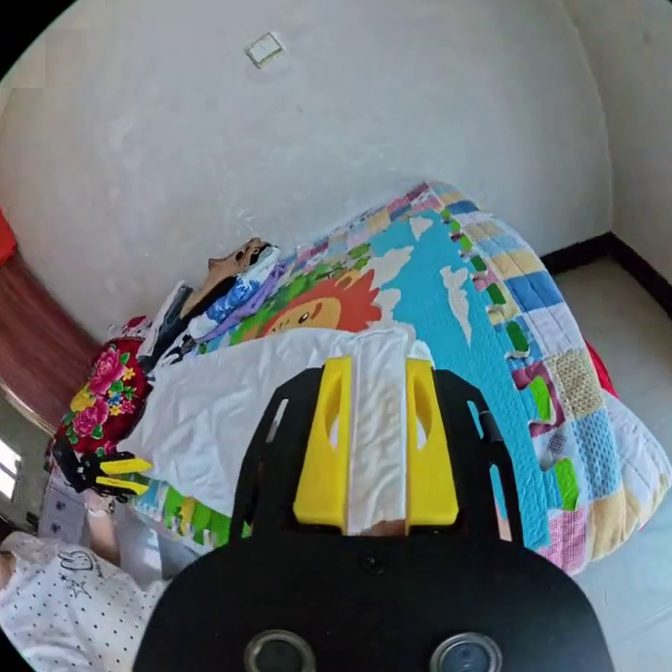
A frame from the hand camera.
What's the camera depth reading for the spot at pixel (529,360), in m? Just the number. -> 0.316
What distance is the spot at pixel (557,524) from the camera at, in m? Just the number. -> 0.172
How far is the spot at pixel (563,251) from where the picture was taken, in m? Just the number. -> 1.337
need distance the spot at pixel (557,524) to the spot at pixel (470,150)
Answer in m. Just the number. -> 1.480
